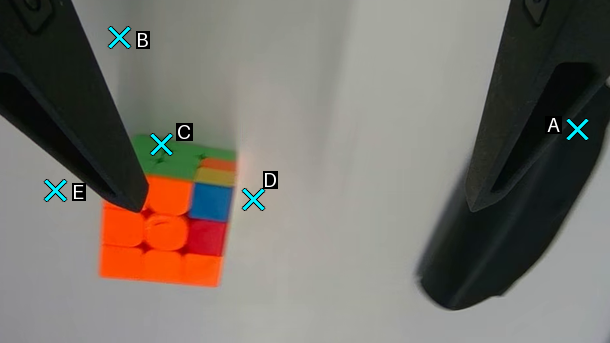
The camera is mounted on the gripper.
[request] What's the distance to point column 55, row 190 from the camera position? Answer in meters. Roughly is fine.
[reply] roughly 0.24 m
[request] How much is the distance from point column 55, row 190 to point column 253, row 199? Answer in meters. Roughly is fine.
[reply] roughly 0.11 m
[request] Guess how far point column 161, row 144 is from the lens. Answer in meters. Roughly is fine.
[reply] roughly 0.23 m
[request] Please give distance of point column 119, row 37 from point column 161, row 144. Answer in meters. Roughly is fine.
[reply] roughly 0.06 m
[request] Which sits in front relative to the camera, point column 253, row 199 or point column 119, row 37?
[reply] point column 119, row 37
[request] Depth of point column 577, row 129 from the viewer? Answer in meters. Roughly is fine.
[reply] roughly 0.24 m
